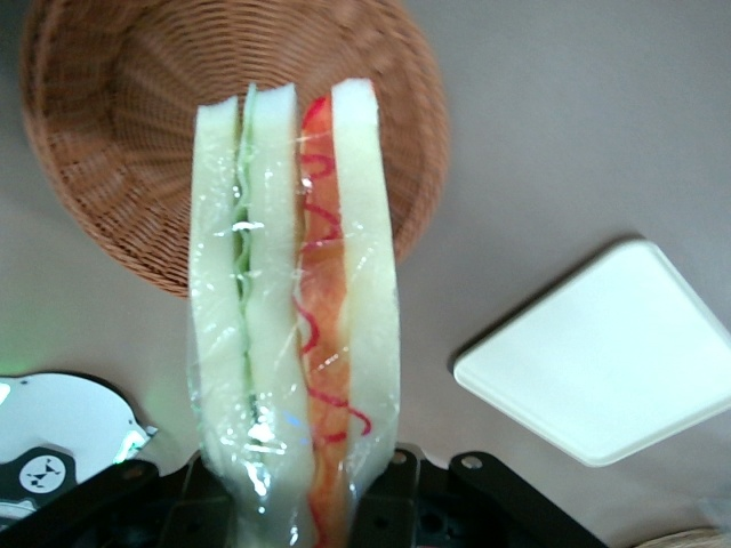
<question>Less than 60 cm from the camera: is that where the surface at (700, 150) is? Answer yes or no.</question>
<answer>Yes.</answer>
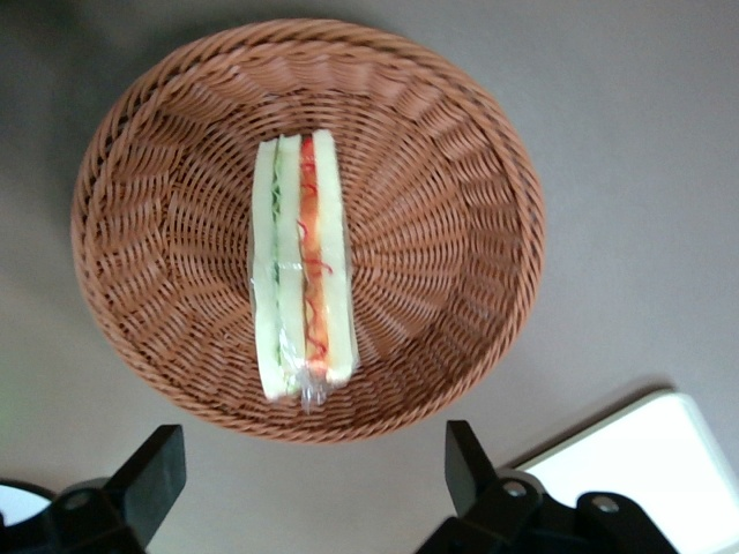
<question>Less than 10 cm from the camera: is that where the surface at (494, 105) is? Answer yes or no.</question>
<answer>No.</answer>
